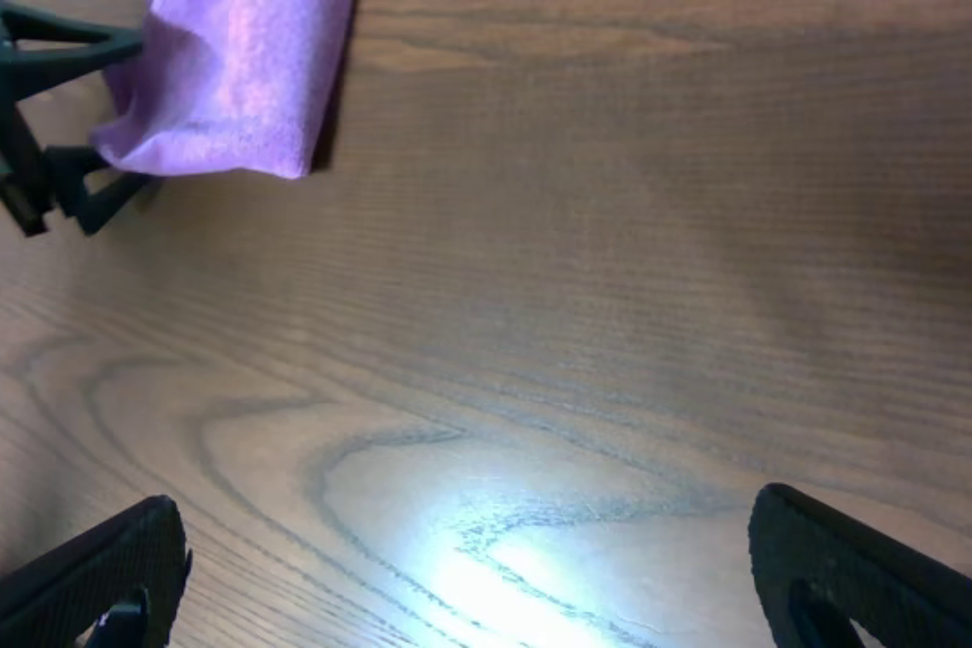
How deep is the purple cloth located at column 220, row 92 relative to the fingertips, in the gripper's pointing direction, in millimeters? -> 295 mm
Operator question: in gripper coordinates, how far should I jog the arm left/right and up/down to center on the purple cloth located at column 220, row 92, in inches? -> left: 5.5 in, up: 2.0 in
